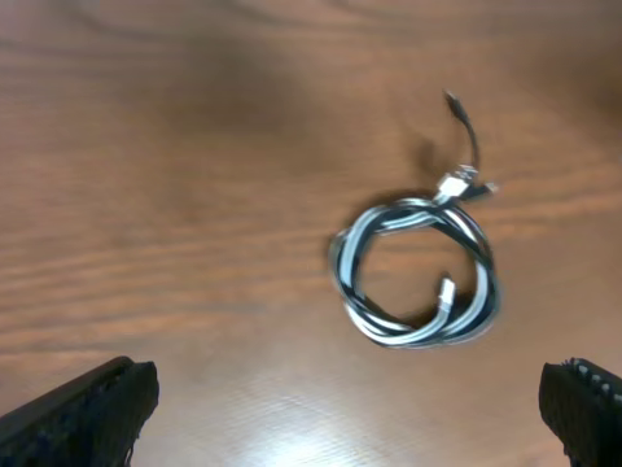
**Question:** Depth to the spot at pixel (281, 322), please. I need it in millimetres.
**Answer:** 314 mm.

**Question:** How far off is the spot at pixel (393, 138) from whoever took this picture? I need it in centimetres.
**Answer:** 35.1 cm.

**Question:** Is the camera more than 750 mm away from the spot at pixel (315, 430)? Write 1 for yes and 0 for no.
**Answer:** 0

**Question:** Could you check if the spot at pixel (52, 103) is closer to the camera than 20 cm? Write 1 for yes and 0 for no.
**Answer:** 0

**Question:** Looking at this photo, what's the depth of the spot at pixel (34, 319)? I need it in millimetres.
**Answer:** 288 mm.

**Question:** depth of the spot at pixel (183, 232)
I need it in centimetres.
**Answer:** 31.2 cm.

